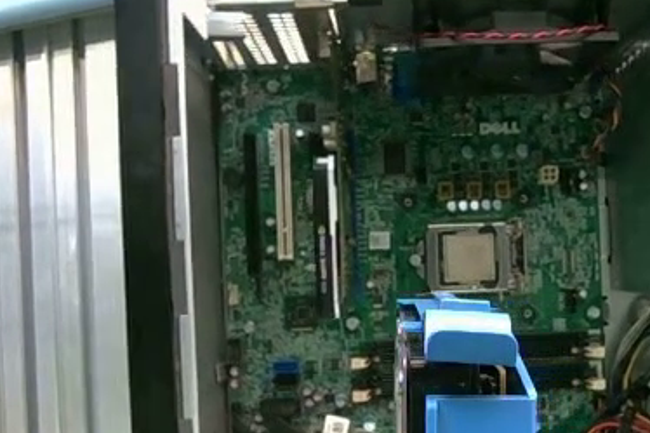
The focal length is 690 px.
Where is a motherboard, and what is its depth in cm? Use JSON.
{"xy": [369, 197], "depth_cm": 44.5}
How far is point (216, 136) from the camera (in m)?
0.44
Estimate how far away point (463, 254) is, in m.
0.44
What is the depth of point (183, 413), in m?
0.29
